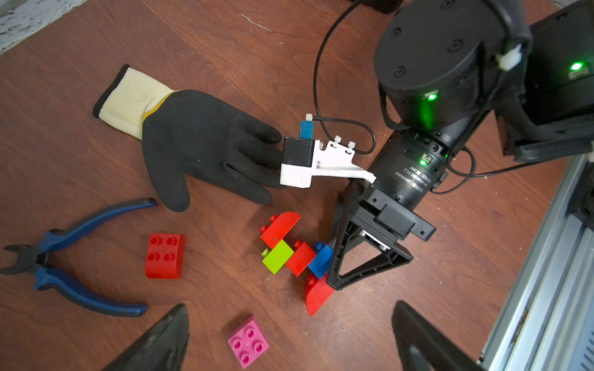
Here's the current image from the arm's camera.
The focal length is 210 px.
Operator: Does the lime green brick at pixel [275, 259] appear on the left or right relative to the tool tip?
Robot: left
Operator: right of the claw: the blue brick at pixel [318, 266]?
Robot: Yes
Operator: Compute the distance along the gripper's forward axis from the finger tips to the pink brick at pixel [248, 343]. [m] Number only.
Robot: 0.066
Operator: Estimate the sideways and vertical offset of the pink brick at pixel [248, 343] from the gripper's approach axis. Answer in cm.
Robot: left: 4.7; down: 14.9
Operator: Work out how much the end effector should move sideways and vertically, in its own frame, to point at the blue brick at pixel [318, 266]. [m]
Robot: right: 0.029; down: 0.089
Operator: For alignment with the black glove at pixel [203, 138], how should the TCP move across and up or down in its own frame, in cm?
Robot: left: 11.0; up: 2.5
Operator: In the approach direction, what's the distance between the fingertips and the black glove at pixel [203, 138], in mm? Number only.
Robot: 193
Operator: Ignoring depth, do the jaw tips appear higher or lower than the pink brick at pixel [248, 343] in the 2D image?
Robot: Higher
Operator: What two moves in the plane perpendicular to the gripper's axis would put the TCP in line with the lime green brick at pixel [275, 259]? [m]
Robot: left: 0.019; down: 0.080
